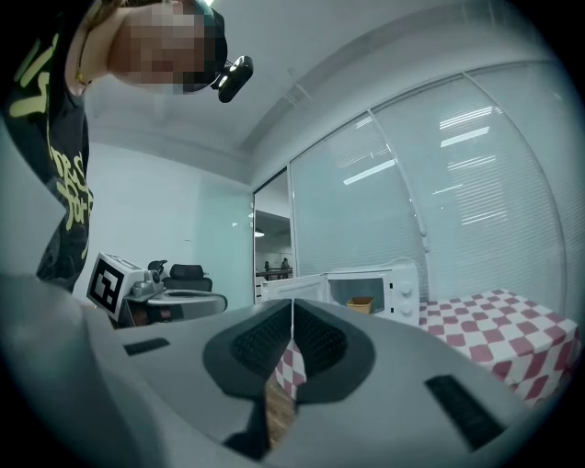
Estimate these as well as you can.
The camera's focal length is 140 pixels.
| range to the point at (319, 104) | 1.406 m |
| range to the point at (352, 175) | 1.067 m |
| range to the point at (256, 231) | 2.324 m |
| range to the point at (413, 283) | 0.401 m |
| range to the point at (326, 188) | 1.252 m |
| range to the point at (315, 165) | 1.365 m |
